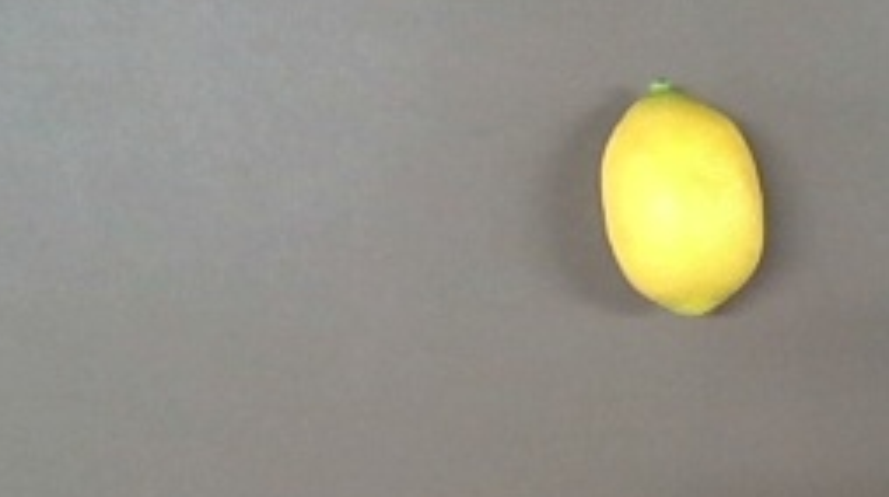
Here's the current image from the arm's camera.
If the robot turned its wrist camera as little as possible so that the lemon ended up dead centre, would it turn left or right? Right
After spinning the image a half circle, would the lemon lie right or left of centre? Left
